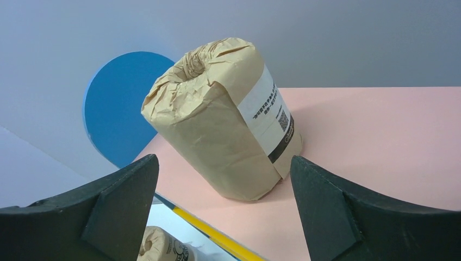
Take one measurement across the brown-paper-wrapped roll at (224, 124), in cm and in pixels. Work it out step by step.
Physical span ~ 9.4 cm
Opposite edges: (186, 159), (273, 82)
Apparent span = sqrt((273 - 186)**2 + (159 - 82)**2) = 116 px
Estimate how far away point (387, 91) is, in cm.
23.2
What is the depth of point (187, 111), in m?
0.163
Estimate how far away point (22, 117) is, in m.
0.652
